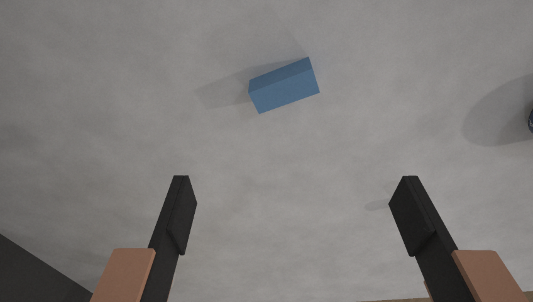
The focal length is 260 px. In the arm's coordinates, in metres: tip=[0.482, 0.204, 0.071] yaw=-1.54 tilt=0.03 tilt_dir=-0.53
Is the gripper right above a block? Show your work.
Block: at (283, 85)
Where the gripper would land: (283, 89)
Error right in the picture ~ 0.000 m
Error up in the picture ~ 0.004 m
Picture right, in the arm's axes = (cos(yaw), sin(yaw)) = (cos(-1.54), sin(-1.54)) = (0.031, -1.000)
Picture up, in the arm's axes = (-sin(yaw), cos(yaw)) = (1.000, 0.031)
Move = error right * picture right + error up * picture up = 0.000 * (0.031, -1.000) + 0.004 * (1.000, 0.031) = (0.004, 0.000) m
Target = tip + move = (0.482, 0.204) + (0.004, 0.000) = (0.486, 0.204) m
Length of the move = sqrt(0.004**2 + 0.000**2) = 0.004 m
Lined up (within 0.02 m)? 0.004 < 0.02, so yes
